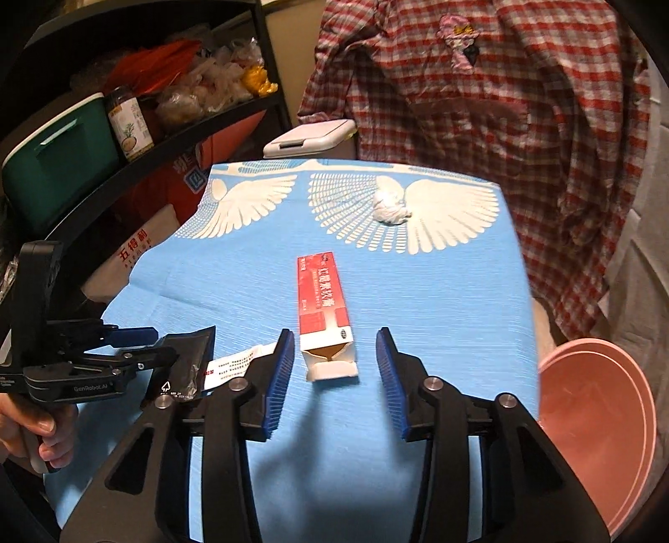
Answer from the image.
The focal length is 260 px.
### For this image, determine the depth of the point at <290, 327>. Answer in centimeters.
20.5

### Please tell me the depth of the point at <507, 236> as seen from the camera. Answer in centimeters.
23.0

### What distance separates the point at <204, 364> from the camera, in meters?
0.185

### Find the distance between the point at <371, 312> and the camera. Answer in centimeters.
20.1

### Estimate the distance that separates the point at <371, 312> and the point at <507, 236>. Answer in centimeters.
17.5

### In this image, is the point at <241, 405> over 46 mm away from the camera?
Yes.

